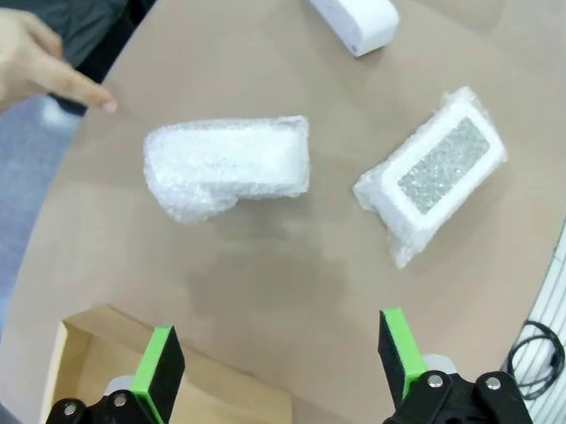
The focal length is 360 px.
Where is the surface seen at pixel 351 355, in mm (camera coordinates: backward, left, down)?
(-371, -75, 155)

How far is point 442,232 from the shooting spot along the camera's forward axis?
376 mm

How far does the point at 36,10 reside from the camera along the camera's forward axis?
1.204 ft

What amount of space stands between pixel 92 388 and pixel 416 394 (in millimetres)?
431

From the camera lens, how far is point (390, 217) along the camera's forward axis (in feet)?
1.118

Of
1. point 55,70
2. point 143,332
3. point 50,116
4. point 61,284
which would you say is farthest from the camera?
point 50,116

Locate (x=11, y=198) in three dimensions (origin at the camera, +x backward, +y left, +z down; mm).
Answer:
(-1368, 1262, -72)

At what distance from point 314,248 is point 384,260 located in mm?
77

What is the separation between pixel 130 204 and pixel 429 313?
35.4 centimetres

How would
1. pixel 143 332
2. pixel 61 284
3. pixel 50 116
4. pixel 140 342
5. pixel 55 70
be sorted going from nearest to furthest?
pixel 55 70
pixel 140 342
pixel 143 332
pixel 61 284
pixel 50 116

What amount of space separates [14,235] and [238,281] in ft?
5.047

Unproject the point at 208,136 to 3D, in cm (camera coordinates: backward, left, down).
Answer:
(-30.6, 6.4, -6.5)

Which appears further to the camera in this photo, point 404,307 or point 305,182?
point 404,307

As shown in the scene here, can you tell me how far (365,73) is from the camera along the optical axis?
0.389 meters

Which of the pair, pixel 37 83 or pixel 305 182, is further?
pixel 305 182

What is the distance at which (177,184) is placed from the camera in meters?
0.305

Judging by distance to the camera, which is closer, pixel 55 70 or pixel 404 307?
pixel 55 70

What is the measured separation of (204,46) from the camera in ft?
1.302

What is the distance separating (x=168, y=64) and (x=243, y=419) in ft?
1.393

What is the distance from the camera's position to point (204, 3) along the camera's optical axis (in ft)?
1.316

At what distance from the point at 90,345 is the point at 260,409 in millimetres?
225

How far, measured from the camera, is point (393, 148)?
383mm

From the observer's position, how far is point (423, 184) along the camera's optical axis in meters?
0.323
